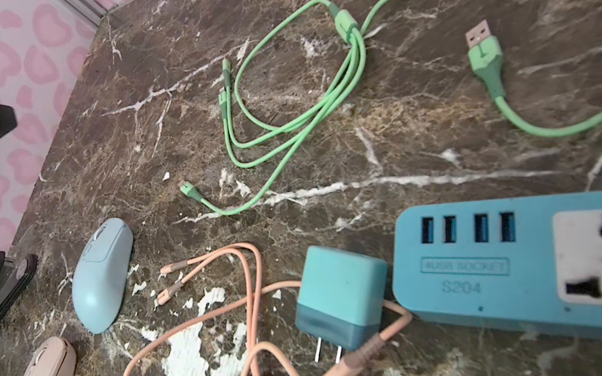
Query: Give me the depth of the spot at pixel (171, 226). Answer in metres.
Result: About 0.345 m from the camera.
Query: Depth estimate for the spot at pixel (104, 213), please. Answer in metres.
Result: About 0.418 m from the camera.
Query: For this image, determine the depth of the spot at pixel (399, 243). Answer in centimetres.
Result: Depth: 20.2 cm.
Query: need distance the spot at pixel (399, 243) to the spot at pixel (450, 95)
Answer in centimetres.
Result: Close to 10.1 cm.
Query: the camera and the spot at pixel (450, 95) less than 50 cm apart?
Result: yes
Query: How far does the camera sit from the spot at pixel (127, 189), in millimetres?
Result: I'd say 410 mm.
